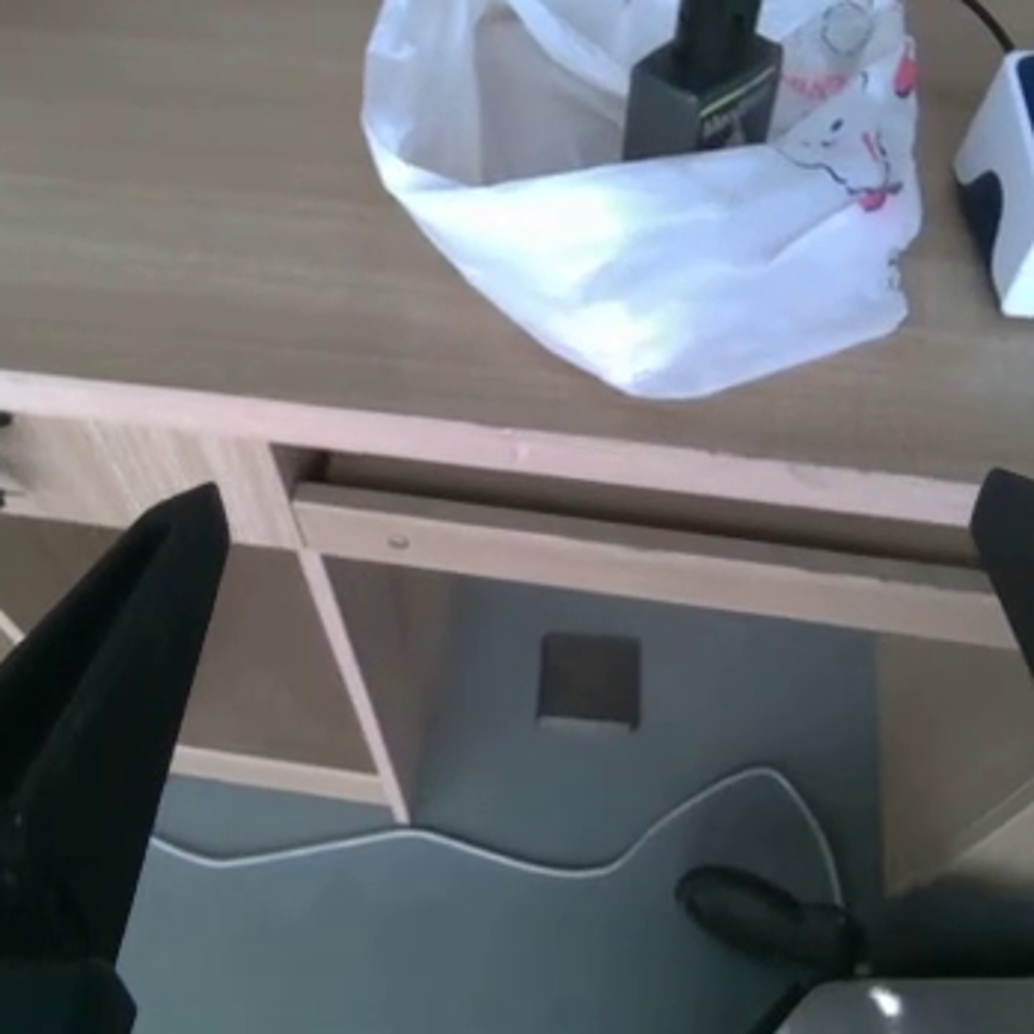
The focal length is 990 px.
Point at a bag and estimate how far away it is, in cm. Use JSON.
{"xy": [693, 271], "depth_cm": 36.9}
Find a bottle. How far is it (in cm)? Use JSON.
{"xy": [705, 84], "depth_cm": 37.6}
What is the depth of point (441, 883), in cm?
98.7
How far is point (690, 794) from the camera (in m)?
1.03
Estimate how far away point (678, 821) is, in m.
1.02
